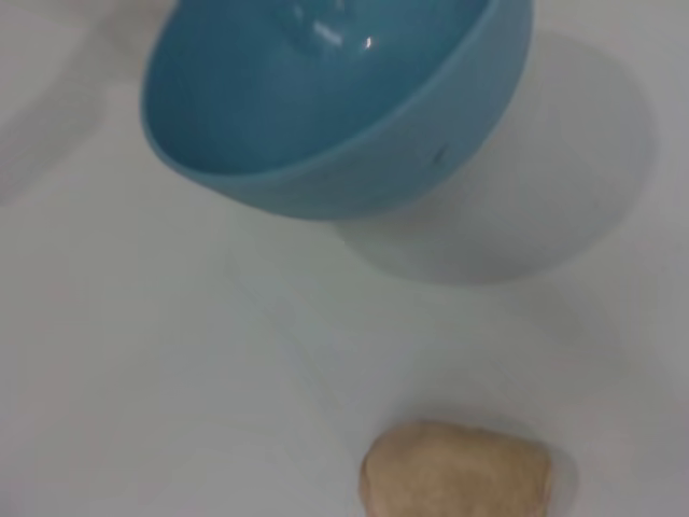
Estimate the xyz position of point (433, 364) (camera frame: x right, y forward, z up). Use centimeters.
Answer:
(3.1, 25.2, -4.0)

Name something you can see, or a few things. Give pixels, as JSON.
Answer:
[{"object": "pastry", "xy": [458, 474]}, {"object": "tilted bowl", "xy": [324, 108]}]

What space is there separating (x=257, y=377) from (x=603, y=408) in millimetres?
136

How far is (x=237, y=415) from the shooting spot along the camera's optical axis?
10.68 inches

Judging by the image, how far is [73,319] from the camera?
0.32 meters

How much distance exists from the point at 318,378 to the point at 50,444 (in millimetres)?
127

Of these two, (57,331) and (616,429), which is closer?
(616,429)

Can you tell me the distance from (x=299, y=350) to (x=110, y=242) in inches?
4.95

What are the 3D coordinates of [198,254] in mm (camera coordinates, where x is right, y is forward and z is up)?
(-74, 316, 3)

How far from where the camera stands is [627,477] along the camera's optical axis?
8.47 inches

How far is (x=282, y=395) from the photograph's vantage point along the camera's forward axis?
0.883 ft

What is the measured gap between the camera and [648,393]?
0.23 meters

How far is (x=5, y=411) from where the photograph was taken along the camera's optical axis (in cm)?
30.7

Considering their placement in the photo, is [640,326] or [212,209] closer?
[640,326]

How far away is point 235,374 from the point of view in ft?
0.92

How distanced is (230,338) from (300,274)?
4.2cm

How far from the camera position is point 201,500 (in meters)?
0.26
